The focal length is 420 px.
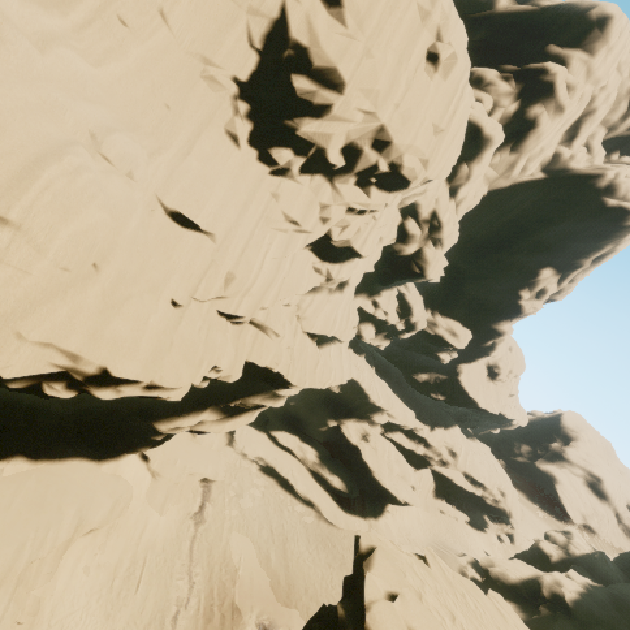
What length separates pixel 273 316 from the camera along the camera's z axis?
54.4 ft

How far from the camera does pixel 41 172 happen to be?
6971 mm

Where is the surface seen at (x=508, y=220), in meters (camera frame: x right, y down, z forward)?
(17.89, -8.61, 39.33)

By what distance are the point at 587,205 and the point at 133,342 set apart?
40.6m

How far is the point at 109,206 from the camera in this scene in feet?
28.9

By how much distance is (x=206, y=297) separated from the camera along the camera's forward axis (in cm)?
1314

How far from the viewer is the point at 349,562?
30.5 m

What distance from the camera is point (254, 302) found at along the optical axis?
1517 centimetres

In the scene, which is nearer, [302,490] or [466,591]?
[466,591]

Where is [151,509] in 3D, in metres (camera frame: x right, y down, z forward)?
(-10.40, 12.43, 25.69)

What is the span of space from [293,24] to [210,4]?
9.61ft

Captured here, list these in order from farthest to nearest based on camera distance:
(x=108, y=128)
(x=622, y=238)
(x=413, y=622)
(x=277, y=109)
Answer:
(x=622, y=238) > (x=277, y=109) > (x=108, y=128) > (x=413, y=622)

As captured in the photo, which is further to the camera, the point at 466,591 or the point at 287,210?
the point at 287,210

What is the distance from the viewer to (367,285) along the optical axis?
3086cm

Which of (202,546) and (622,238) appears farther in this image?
(622,238)

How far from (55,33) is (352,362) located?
1134 inches

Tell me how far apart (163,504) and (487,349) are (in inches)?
1588

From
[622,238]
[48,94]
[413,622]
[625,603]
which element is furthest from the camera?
[622,238]

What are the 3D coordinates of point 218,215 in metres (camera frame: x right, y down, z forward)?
(-3.07, -3.09, 13.33)

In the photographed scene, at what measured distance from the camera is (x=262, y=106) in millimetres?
15006

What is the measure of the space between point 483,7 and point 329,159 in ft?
87.1

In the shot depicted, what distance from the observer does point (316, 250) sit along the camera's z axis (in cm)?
1925

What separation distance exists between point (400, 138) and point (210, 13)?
25.2 ft
